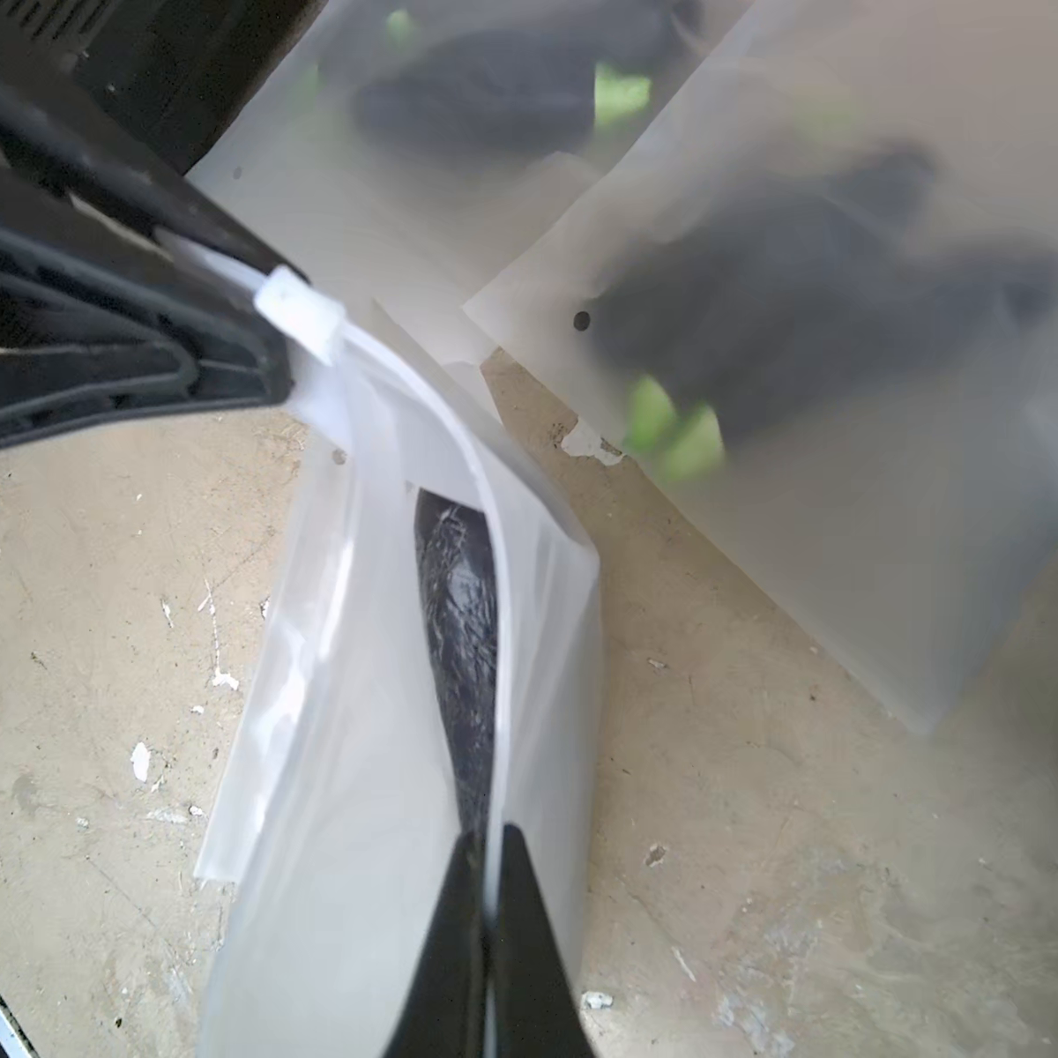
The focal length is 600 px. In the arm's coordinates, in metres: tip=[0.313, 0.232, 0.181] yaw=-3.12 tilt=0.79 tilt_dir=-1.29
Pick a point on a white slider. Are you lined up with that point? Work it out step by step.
White slider: at (299, 311)
Where the gripper would land, going straight down: (579, 774)
Gap right in the picture ≈ -0.022 m
Gap up in the picture ≈ 0.078 m
Picture right, in the arm's axes = (cos(yaw), sin(yaw)) = (cos(-3.12), sin(-3.12)) = (-1.000, -0.022)
Picture up, in the arm's axes = (-sin(yaw), cos(yaw)) = (0.022, -1.000)
Move = gap right × picture right + gap up × picture up = -0.022 × (-1.000, -0.022) + 0.078 × (0.022, -1.000) = (0.024, -0.078) m
Target = tip + move = (0.313, 0.232) + (0.024, -0.078) = (0.337, 0.154) m
Distance to move = √(0.024² + (-0.078)²) = 0.082 m
Lined up (within 0.02 m)? 0.082 ≥ 0.02, so no
